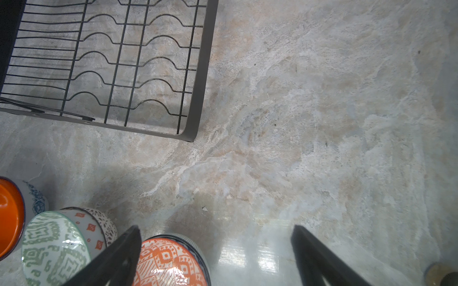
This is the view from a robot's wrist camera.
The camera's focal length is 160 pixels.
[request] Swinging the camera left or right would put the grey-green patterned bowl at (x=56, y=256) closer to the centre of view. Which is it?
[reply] left
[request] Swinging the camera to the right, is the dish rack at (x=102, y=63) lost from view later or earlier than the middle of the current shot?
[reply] earlier
